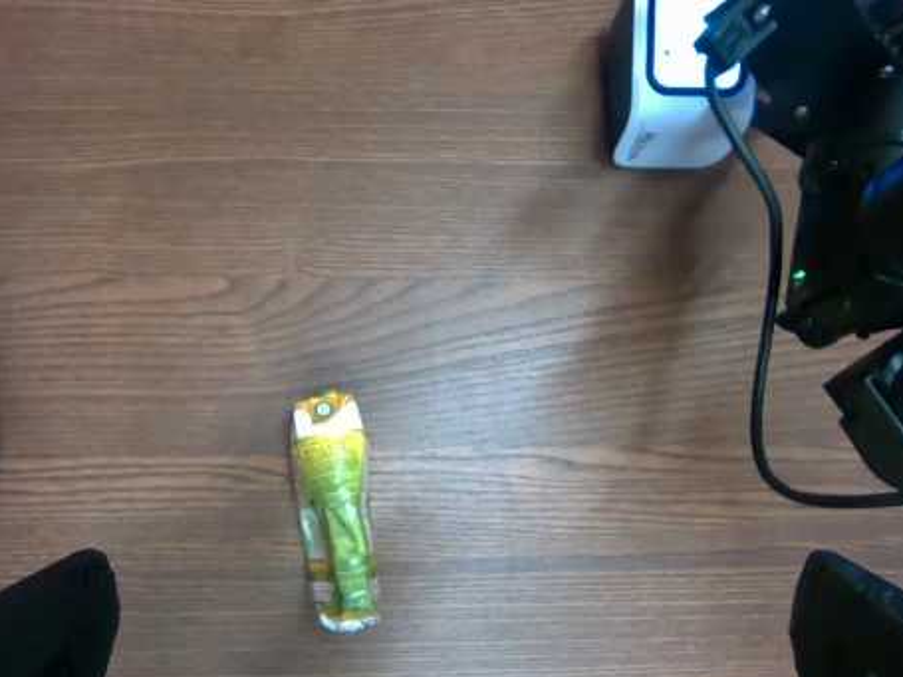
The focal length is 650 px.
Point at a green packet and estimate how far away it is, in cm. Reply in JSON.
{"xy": [328, 433], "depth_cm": 37.7}
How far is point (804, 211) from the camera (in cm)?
30.5
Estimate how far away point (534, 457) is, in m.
0.449
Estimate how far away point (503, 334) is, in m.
0.462
